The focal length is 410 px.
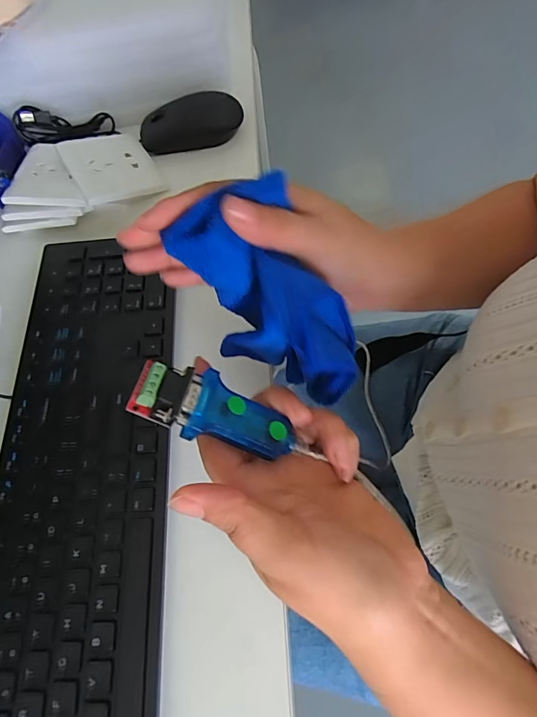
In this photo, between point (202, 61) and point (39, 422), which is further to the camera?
point (202, 61)

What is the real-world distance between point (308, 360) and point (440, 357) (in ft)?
1.010

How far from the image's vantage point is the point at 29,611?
247 mm

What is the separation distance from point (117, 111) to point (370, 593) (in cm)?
49.9

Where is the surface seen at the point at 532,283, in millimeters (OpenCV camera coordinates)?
(146, -42, 244)

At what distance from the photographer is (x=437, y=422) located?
1.022 feet

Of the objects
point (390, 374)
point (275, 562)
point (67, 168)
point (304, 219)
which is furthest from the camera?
point (390, 374)

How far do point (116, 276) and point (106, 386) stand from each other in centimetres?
10.1

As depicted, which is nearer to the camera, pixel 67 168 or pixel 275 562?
pixel 275 562

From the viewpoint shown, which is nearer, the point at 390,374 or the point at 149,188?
the point at 149,188

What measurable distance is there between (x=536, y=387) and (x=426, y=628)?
0.126 m

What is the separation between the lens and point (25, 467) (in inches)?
11.18

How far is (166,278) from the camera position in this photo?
255 millimetres

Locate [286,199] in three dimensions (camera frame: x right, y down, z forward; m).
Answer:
(0.008, -0.085, 0.218)

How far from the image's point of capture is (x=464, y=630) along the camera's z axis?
0.202 m

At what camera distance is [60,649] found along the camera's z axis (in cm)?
24.0

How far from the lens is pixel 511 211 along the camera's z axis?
12.24 inches

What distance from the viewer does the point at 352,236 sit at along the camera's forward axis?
23.1cm

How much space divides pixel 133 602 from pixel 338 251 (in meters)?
0.241

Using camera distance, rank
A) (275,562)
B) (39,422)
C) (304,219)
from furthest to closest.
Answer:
1. (39,422)
2. (304,219)
3. (275,562)

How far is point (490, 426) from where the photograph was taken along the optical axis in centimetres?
24.8

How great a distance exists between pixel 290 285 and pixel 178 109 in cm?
31.3

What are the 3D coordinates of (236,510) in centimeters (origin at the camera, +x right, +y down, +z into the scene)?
(-1.5, 6.4, 17.7)
